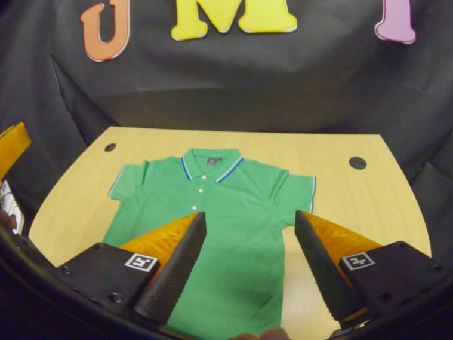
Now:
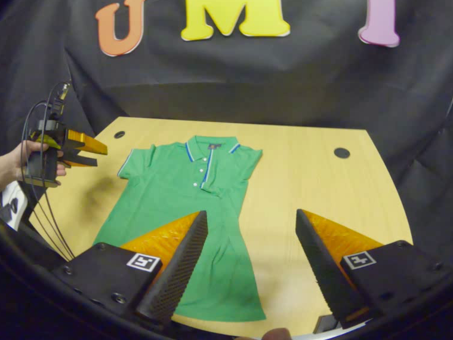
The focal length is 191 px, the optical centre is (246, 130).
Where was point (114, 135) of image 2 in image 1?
[105, 148]
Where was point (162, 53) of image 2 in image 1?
[151, 56]
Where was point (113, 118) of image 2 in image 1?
[104, 129]
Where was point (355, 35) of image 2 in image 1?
[371, 30]
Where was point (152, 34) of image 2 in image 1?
[140, 35]
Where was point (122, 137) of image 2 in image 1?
[113, 150]
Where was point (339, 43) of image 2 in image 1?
[353, 40]
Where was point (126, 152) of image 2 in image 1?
[117, 168]
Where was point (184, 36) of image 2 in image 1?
[175, 35]
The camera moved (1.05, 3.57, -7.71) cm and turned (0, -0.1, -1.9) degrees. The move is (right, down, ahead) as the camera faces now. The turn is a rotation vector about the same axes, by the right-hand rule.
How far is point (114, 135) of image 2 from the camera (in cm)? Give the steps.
Match in image 1: (105, 148)
Lens distortion: too large to triangulate
Depth ≈ 68.2 cm
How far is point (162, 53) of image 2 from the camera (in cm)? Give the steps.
Match in image 1: (151, 56)
Lens distortion: too large to triangulate
Depth ≈ 59.2 cm
